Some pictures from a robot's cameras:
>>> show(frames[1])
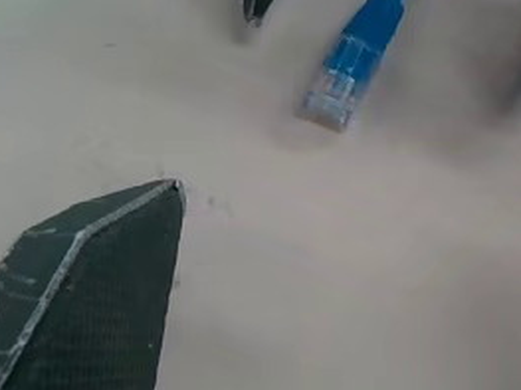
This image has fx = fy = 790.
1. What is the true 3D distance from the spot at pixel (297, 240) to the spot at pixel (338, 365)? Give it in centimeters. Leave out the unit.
3
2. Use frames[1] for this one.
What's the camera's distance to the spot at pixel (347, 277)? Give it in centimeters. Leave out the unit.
14
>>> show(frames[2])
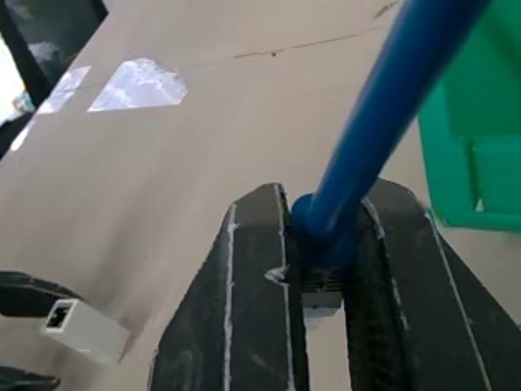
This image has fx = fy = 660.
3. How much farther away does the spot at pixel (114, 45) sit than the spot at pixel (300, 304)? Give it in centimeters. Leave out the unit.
57
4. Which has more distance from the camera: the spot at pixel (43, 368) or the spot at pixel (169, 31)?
spot at pixel (169, 31)
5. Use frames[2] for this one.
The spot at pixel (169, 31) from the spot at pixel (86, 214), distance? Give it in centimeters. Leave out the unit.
20
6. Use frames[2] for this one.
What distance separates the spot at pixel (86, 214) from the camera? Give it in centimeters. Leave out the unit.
44
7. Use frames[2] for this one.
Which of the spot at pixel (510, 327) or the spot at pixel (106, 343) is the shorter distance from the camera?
spot at pixel (510, 327)
